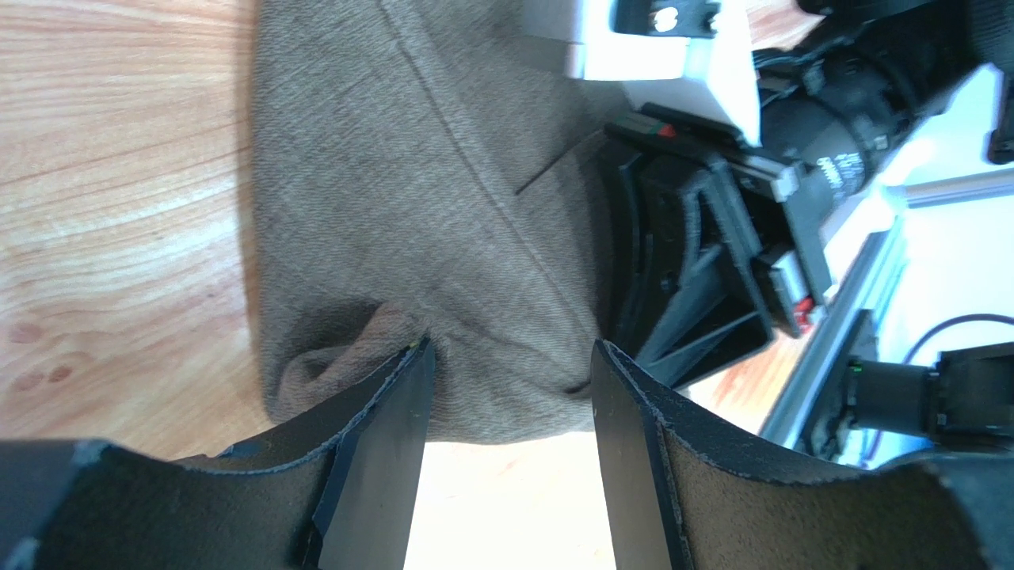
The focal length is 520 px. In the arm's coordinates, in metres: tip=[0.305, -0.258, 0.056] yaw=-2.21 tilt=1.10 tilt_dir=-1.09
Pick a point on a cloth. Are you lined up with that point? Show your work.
Cloth: pixel (431, 214)
Where the gripper would land if it went straight down: (455, 350)
Offset right in the picture ~ -0.008 m
Offset up in the picture ~ 0.045 m
Picture right, in the arm's axes = (cos(yaw), sin(yaw)) = (cos(-2.21), sin(-2.21)) = (-0.597, -0.803)
Picture up, in the arm's axes = (-sin(yaw), cos(yaw)) = (0.803, -0.597)
Move = offset right * picture right + offset up * picture up = -0.008 * (-0.597, -0.803) + 0.045 * (0.803, -0.597) = (0.041, -0.020) m
Target = tip + move = (0.305, -0.258) + (0.041, -0.020) = (0.346, -0.278) m
Distance to move = sqrt(0.041**2 + (-0.020)**2) = 0.046 m
Lined up (within 0.02 m)? 0.046 >= 0.02, so no
